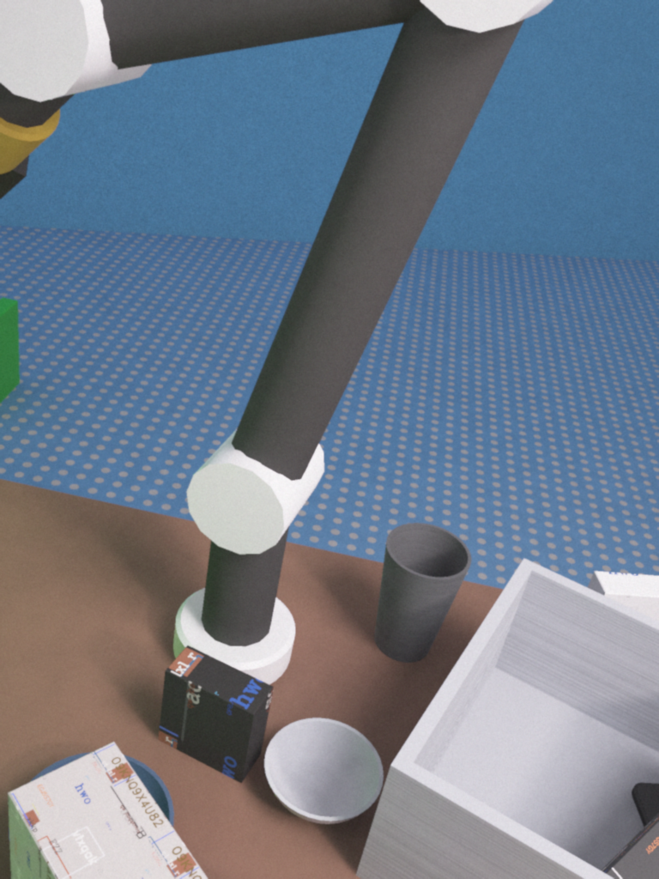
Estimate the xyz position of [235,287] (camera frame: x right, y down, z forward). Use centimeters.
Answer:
(-38.4, -62.3, 363.7)

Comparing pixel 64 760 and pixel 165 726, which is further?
pixel 165 726

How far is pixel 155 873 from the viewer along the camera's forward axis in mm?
395

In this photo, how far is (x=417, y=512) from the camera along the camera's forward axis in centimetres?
252.9

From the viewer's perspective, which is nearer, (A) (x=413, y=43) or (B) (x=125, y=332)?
(A) (x=413, y=43)

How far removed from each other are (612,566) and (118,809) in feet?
7.349

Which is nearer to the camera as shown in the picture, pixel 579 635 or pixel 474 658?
pixel 474 658

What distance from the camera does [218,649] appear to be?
2.386ft

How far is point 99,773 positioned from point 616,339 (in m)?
3.726

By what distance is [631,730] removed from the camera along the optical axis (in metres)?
0.761

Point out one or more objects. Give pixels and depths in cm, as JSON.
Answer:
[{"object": "bowl", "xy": [323, 770], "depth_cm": 68.3}]

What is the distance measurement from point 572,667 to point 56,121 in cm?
59.1

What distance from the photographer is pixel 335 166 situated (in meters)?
4.053

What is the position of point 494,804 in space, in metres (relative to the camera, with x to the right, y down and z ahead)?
(0.127, 0.281, 0.684)

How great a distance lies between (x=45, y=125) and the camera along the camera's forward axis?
1.900 ft

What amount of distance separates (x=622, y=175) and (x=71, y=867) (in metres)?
4.690

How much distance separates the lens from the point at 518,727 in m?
0.753

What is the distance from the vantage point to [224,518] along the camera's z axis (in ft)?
2.142
